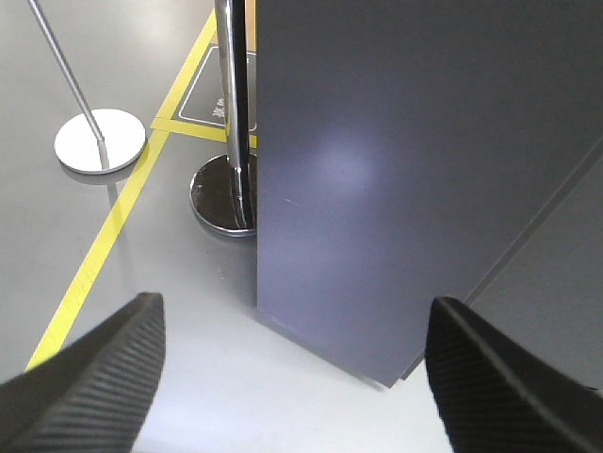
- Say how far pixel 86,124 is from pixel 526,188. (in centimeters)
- Somewhere around 140.6 centimeters.
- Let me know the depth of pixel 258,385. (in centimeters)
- Looks like 109.3 centimeters.
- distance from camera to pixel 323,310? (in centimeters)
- Close to 90.3 centimeters.
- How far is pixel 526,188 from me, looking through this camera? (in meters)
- The camera is 0.474 meters from pixel 526,188.
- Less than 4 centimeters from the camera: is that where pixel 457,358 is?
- No.
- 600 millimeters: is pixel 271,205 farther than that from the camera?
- Yes.
